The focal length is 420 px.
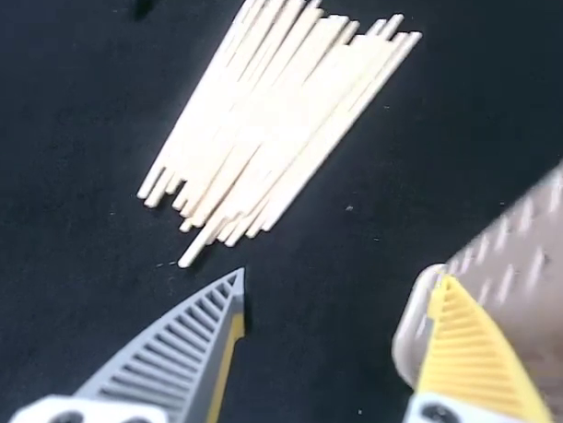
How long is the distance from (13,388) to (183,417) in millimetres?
221

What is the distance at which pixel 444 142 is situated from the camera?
10.89 inches

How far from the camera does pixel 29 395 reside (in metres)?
0.24

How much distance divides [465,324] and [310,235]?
15.6 cm

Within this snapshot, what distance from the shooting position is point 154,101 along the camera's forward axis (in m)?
0.29

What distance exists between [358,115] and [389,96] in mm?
25

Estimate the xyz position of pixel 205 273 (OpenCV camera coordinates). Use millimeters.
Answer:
(-46, 38, 253)

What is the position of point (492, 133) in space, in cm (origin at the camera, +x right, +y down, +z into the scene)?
(13.8, -5.1, 27.9)

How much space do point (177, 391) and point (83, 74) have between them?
27.9 cm

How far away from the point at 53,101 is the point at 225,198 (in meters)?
0.14

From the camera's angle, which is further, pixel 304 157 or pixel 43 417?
pixel 304 157

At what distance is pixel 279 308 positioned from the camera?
0.810 ft

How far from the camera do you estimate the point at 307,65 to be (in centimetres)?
29.3

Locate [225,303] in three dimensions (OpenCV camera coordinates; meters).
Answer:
(-0.015, 0.025, 0.113)

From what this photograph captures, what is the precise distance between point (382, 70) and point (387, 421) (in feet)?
0.72

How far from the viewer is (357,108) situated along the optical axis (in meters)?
0.28

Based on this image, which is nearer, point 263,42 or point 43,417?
point 43,417

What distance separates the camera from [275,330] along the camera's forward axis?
0.24m

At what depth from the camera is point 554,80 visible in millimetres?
294

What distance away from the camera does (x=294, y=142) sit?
27.4 centimetres
